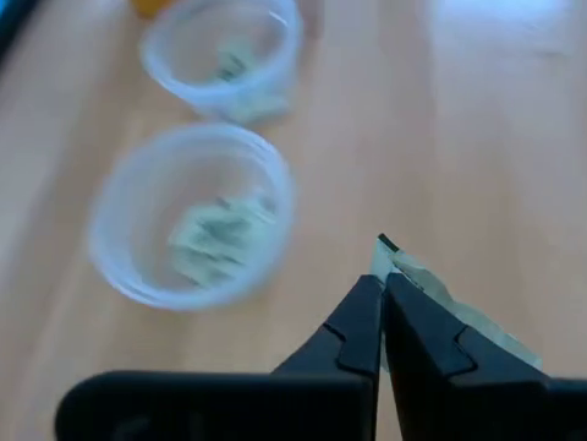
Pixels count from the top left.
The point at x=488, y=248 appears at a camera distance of 0.223 meters.
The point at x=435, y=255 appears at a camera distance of 0.228 meters.
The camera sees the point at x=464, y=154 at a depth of 0.255 meters.
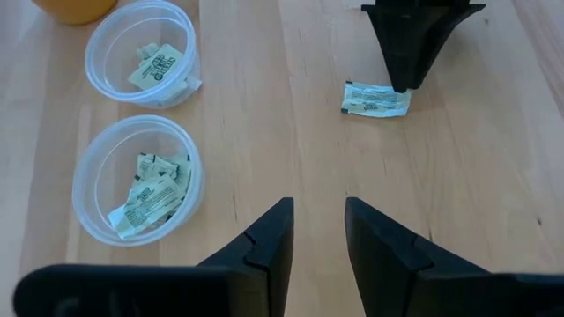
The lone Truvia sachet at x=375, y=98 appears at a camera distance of 0.269 meters.
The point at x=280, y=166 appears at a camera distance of 0.269 meters.
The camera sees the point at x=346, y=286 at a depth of 0.234 meters.
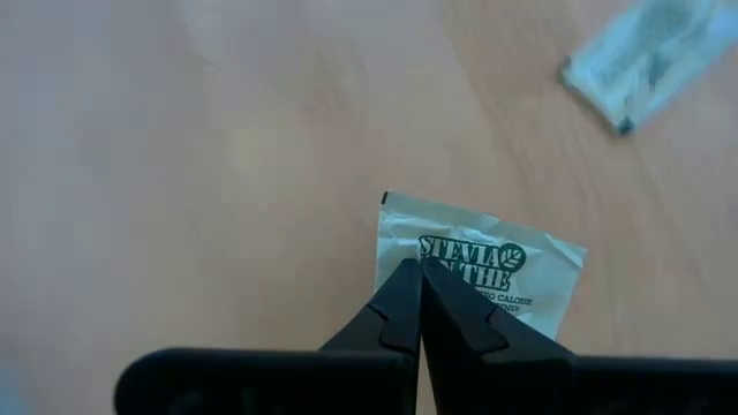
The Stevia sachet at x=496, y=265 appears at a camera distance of 0.109 meters.
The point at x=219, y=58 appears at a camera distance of 0.142 meters.
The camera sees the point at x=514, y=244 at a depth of 0.110 meters.
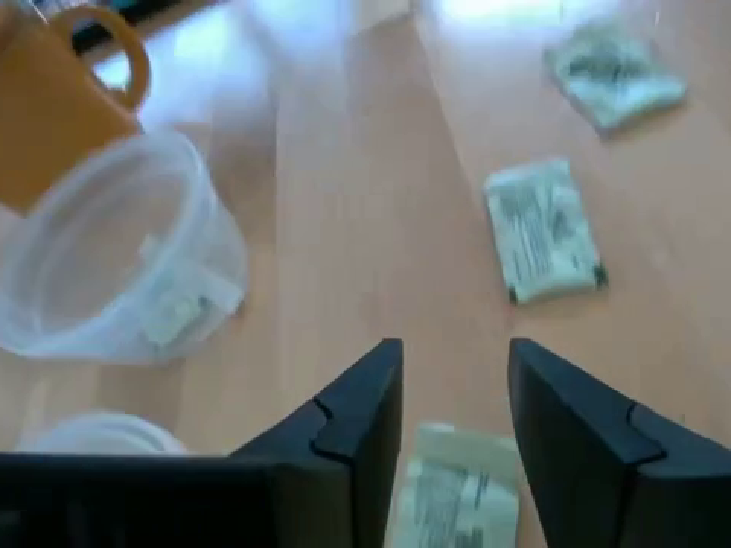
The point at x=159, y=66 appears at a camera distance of 0.384 meters.
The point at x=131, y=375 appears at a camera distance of 0.226 meters.
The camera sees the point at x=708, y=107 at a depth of 0.172 meters.
